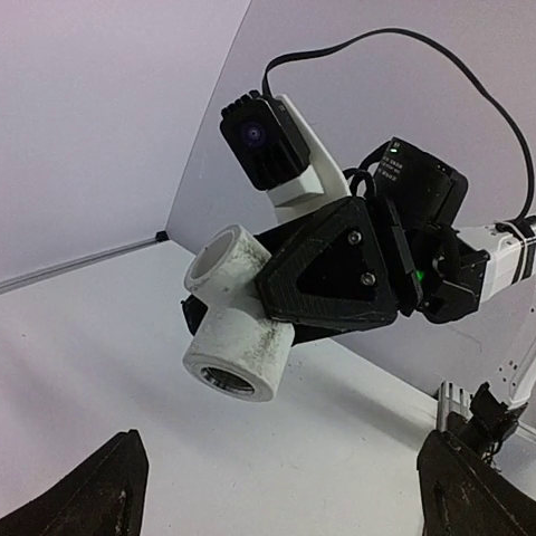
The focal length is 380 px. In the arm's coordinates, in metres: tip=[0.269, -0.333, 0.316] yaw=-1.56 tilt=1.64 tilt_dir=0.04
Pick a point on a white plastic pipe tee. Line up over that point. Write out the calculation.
White plastic pipe tee: pixel (238, 351)
Going straight down, the gripper lands: below the picture
Offset right in the picture ≈ -0.019 m
Offset up in the picture ≈ 0.041 m
Picture right, in the arm's axes = (cos(yaw), sin(yaw)) = (cos(-1.56), sin(-1.56)) = (0.011, -1.000)
Picture up, in the arm's axes = (-sin(yaw), cos(yaw)) = (1.000, 0.011)
Move = offset right · picture right + offset up · picture up = -0.019 · (0.011, -1.000) + 0.041 · (1.000, 0.011) = (0.041, 0.019) m
New position = tip + move = (0.269, -0.333) + (0.041, 0.019) = (0.310, -0.314) m
Length of the move = √(0.041² + 0.019²) = 0.045 m
Lined up before the move (within 0.02 m)? 0.045 ≥ 0.02, so no
